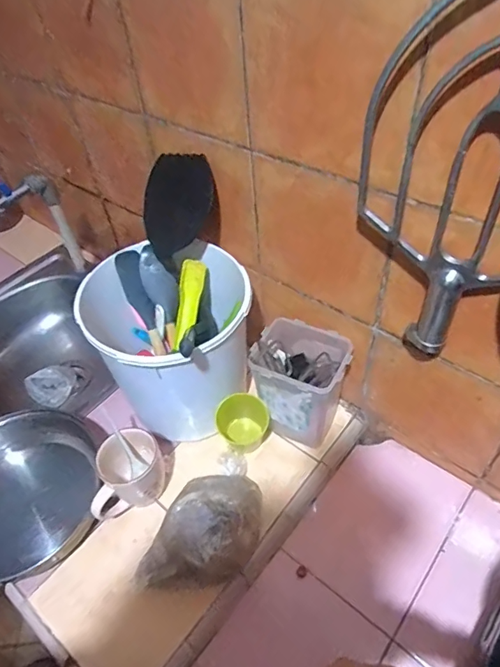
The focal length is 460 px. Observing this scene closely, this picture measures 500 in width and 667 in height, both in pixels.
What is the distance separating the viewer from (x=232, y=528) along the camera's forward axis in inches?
23.86

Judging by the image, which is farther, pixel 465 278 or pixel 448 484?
pixel 448 484

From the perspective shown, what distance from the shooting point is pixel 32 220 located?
4.264 ft

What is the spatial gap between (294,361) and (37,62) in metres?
0.76

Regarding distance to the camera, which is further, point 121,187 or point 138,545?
point 121,187

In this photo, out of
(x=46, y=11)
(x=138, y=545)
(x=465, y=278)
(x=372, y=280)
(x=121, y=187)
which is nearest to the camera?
(x=465, y=278)

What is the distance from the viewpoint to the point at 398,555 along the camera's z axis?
2.138 ft

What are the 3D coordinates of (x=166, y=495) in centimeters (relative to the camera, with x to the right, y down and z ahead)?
(-12.6, 24.6, 70.3)

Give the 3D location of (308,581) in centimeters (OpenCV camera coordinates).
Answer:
(8.1, 34.1, 63.8)

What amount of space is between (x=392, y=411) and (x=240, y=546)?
0.31 m

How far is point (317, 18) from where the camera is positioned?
427mm

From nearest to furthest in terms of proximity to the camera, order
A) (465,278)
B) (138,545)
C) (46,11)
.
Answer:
(465,278) < (138,545) < (46,11)

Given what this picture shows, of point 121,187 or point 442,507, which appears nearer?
point 442,507

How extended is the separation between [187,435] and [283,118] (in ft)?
1.64

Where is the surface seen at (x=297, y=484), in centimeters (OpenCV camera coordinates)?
(7.3, 23.2, 71.4)

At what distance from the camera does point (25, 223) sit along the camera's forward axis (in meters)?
1.29

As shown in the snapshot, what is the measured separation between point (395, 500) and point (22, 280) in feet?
3.16

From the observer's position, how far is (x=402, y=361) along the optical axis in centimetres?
63.4

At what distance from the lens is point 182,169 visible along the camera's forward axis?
0.66 meters

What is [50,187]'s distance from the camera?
2.840 feet

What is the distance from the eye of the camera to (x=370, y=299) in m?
0.61

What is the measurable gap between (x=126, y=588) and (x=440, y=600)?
41.8cm

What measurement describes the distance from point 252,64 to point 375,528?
0.63 m
